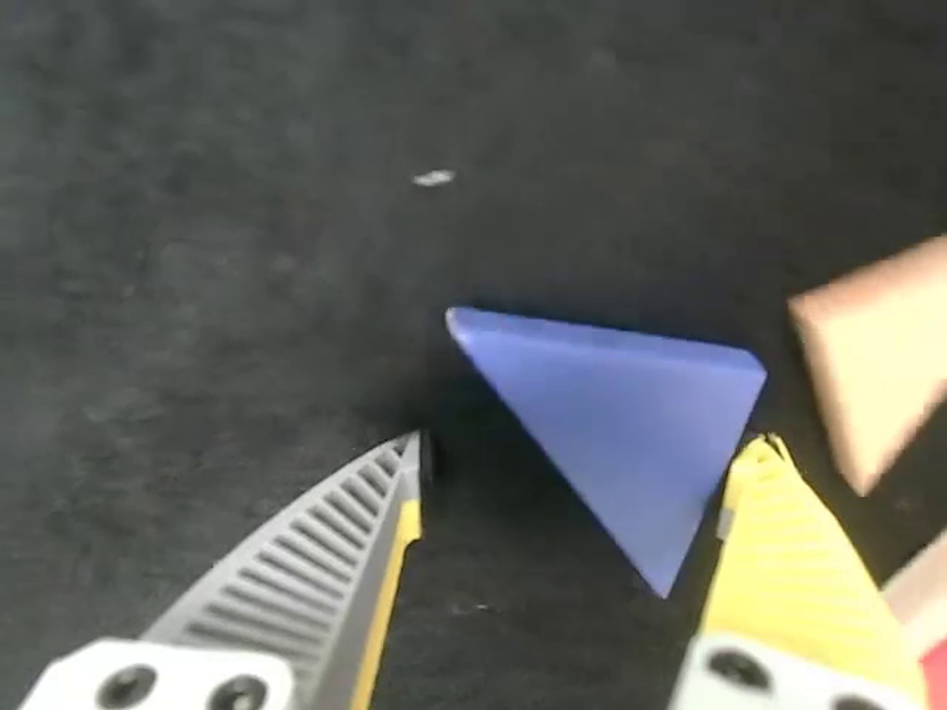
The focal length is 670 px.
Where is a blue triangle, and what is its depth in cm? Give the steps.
Position in the image: (639, 414)
Endpoints: (551, 458), (697, 342)
Size in the image = √((697 − 551)² + (458 − 342)²) = 186 px
True size ≈ 3.0 cm
Distance = focal length × true size / size in the image = 670 × 3.0 / 186 = 10.8 cm
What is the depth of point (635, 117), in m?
0.089
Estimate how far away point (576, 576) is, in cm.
12.6
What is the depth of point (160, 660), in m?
0.072
